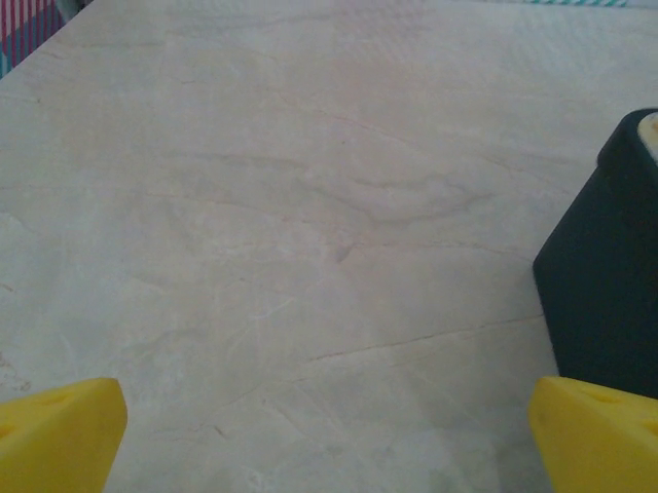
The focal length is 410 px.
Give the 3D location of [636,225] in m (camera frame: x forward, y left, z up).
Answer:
(0.111, -0.087, 0.006)

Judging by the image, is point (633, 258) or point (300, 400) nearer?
point (633, 258)

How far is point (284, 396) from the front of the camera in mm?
147

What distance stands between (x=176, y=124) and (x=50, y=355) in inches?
5.89

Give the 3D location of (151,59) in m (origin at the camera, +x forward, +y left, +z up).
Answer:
(0.297, 0.127, 0.140)

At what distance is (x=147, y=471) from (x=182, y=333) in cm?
5.0

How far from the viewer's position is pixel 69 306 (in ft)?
0.562

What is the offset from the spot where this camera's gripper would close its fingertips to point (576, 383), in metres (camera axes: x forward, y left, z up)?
(-0.008, -0.053, 0.006)

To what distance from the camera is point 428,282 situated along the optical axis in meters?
0.175

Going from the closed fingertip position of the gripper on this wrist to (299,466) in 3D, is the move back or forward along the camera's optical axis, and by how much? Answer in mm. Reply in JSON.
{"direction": "forward", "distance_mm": 41}

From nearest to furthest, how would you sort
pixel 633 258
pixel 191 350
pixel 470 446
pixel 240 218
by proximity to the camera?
pixel 633 258 → pixel 470 446 → pixel 191 350 → pixel 240 218

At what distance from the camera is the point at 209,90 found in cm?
26.9

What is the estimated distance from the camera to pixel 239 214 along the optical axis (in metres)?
0.202

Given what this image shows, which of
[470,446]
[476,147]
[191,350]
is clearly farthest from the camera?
[476,147]

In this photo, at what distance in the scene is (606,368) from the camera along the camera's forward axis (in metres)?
0.123

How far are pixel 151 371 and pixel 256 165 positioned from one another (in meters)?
0.119

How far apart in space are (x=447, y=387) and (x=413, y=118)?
164mm

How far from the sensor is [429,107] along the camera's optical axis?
0.253 m

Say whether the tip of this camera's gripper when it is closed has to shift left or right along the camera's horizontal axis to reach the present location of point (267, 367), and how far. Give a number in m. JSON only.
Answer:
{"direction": "left", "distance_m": 0.022}

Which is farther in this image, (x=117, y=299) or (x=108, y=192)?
(x=108, y=192)

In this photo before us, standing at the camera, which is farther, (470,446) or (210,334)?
(210,334)

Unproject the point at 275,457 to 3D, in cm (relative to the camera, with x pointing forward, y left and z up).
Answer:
(13.5, 1.6, -7.1)

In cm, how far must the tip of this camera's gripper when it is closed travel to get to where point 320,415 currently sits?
5.6

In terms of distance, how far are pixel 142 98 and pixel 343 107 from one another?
13.4 centimetres

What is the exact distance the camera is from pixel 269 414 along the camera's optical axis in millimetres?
144

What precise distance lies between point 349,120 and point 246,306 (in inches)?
5.37

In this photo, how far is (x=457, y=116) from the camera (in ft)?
0.812
